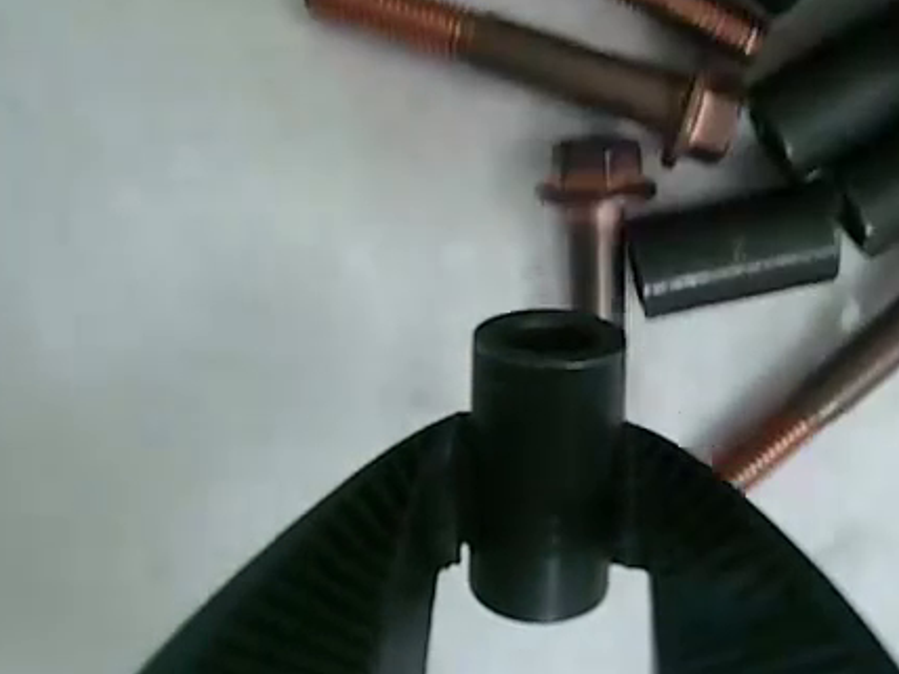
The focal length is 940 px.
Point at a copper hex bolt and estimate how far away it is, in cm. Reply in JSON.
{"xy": [692, 112], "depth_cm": 16.0}
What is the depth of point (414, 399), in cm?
18.8
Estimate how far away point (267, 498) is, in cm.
19.1
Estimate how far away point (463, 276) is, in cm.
18.3
